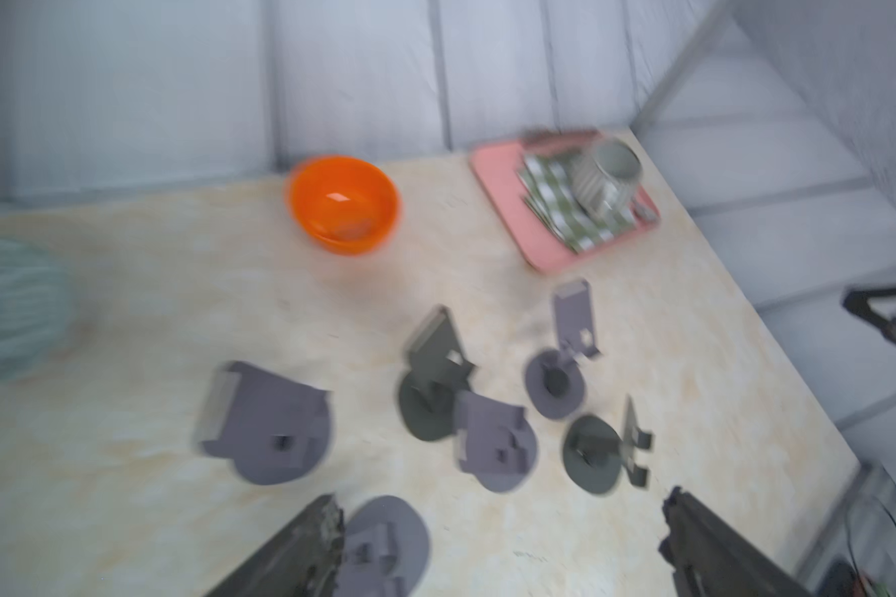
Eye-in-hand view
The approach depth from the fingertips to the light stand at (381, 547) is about 4.7 in.
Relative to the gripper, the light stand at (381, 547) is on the left.
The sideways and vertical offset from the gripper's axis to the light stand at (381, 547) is 4.0 in left and 8.8 in down.
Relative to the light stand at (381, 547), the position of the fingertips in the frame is higher.
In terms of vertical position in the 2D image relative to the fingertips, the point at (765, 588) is further down.
